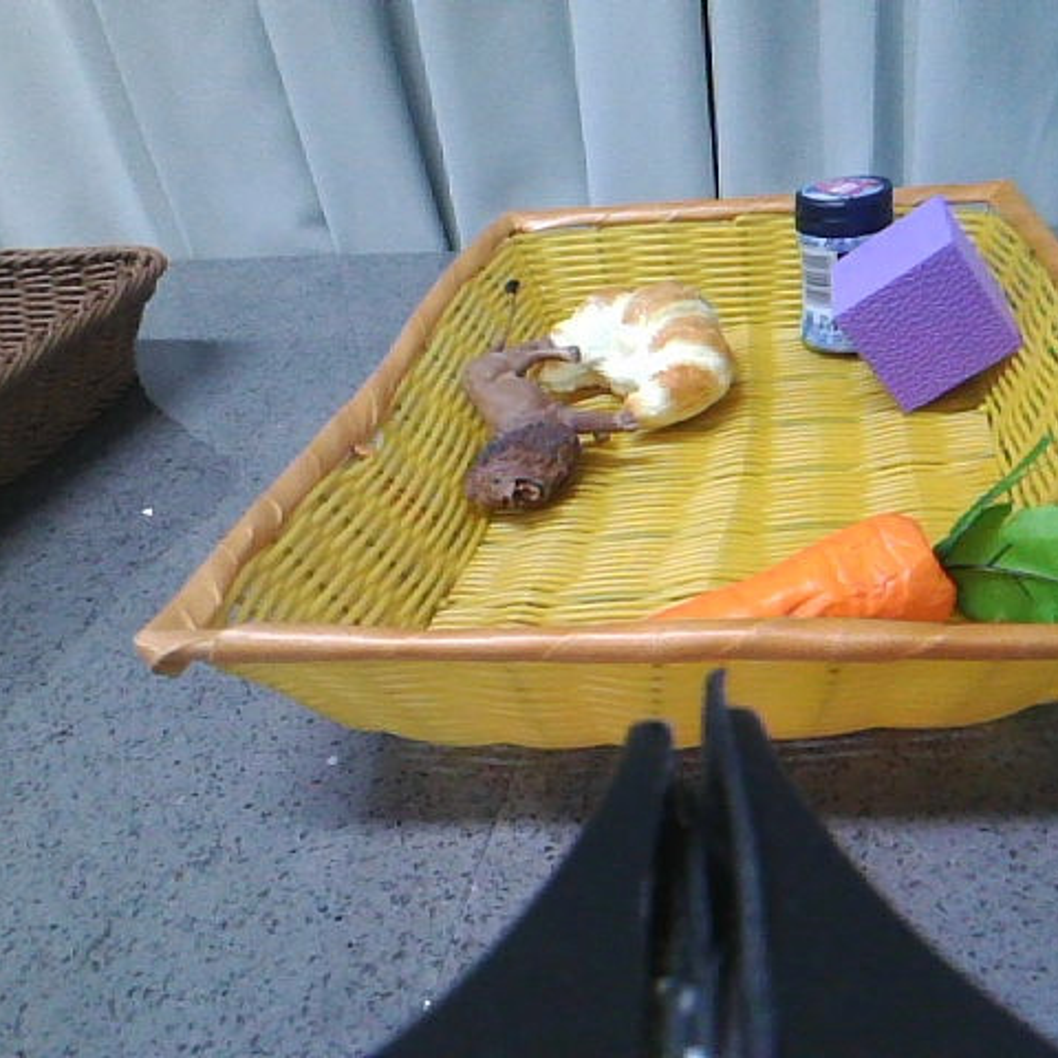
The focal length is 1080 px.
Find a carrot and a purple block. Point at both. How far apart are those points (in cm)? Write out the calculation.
Carrot: pixel (876, 567), depth ≈ 32.4 cm
Purple block: pixel (920, 303), depth ≈ 45.9 cm
Difference in the image plane ≈ 11.2 cm
Depth difference = 45.9 - 32.4 = 13.5 cm
Straight-line distance = √(difference in the image plane² + depth difference²) = √(11.2² + 13.5²) = 17.5 cm
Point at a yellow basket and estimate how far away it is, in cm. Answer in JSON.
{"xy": [490, 655], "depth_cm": 27.1}
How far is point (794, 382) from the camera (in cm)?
53.7
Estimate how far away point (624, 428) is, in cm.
47.6
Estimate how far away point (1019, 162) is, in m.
0.70
